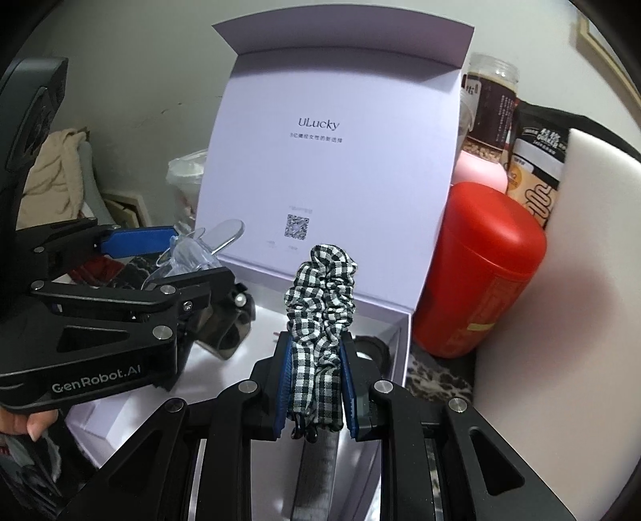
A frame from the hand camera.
In camera coordinates, the spot at pixel 385,411 has a depth of 0.067 m.
In camera coordinates, the spot at pixel 450,370 has a depth of 0.212 m.
In camera coordinates, the spot at pixel 223,104 has a depth of 0.194 m.
